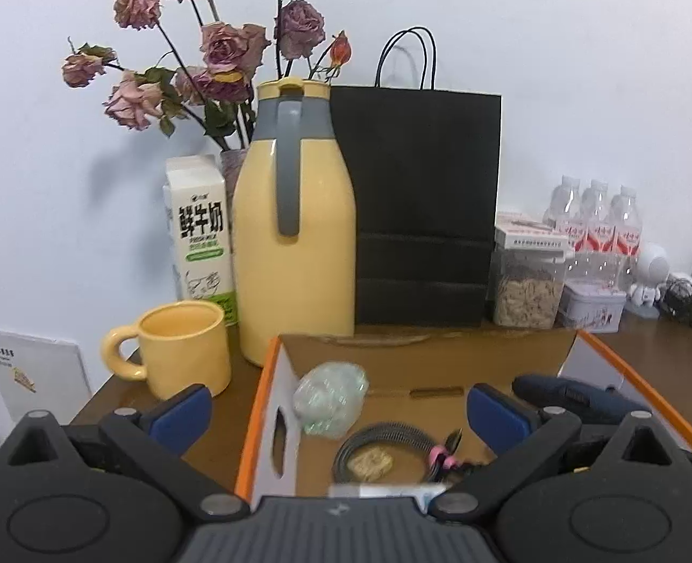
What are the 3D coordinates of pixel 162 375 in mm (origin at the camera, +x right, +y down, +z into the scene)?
(-181, 92, 359)

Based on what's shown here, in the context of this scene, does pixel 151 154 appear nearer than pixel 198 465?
No

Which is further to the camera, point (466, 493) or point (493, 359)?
point (493, 359)

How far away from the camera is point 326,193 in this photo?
0.395 meters

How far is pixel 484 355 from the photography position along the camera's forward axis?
1.274 feet

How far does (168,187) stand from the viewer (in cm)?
46.2

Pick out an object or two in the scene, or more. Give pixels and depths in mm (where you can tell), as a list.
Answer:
- clear crumpled bag (329, 402)
- coiled cable (375, 440)
- cardboard box (284, 380)
- yellow flask (297, 262): 397 mm

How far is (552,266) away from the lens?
508 mm

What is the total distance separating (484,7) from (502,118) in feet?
0.633

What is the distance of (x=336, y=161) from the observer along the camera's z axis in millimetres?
411

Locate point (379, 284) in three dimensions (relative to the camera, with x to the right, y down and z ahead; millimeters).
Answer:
(46, 5, 552)

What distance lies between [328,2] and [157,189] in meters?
0.429

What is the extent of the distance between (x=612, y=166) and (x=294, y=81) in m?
0.574

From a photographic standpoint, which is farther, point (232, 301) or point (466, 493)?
point (232, 301)

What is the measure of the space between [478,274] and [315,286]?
0.247m

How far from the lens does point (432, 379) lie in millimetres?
395

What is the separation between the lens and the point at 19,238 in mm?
684

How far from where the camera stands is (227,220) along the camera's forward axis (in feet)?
1.639
